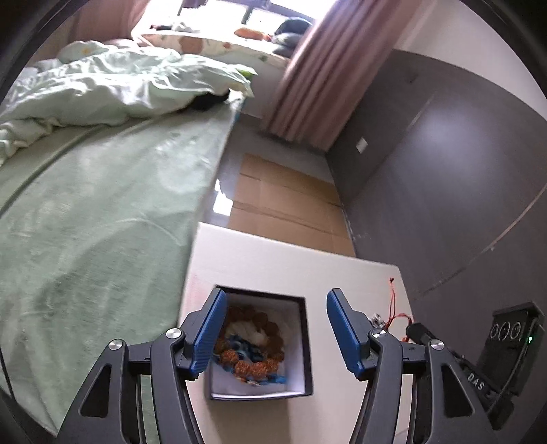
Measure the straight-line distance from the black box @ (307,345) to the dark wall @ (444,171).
86.9cm
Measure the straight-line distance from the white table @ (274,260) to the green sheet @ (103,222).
26.8cm
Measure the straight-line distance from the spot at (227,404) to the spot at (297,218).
96.2cm
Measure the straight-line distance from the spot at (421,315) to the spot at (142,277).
85.1cm
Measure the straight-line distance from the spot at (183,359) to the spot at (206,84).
68.2cm
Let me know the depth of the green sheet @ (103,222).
22.8cm
